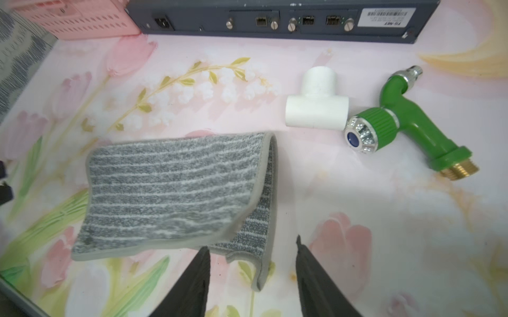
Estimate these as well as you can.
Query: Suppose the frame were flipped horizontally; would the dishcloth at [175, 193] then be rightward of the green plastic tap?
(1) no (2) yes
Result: 2
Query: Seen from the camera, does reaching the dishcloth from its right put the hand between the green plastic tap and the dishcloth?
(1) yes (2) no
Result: 1
